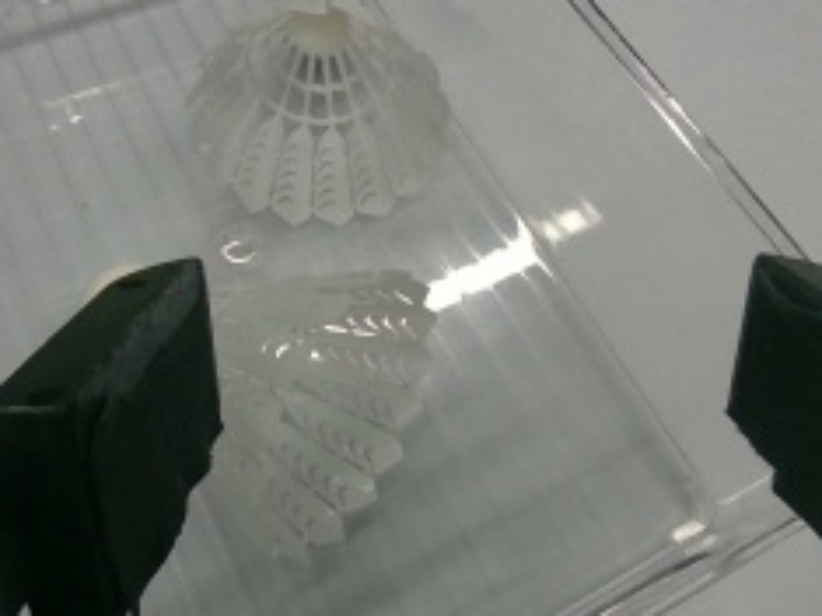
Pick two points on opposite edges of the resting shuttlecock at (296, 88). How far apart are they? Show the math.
Real size ≈ 6.5 cm
Edge pixels: (239, 31), (402, 194)
Size in pixels = sqrt((402 - 239)^2 + (194 - 31)^2) = 231 px
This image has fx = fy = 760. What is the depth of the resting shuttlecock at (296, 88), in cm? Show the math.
Distance = focal length * real size / size in pixels = 760 * 6.5 / 231 = 21.4 cm
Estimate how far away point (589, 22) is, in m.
0.262
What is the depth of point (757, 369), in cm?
9.9
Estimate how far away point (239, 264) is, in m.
0.209
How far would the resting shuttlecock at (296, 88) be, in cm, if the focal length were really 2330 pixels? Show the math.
Distance = focal length * real size / size in pixels = 2330 * 6.5 / 231 = 65.6 cm
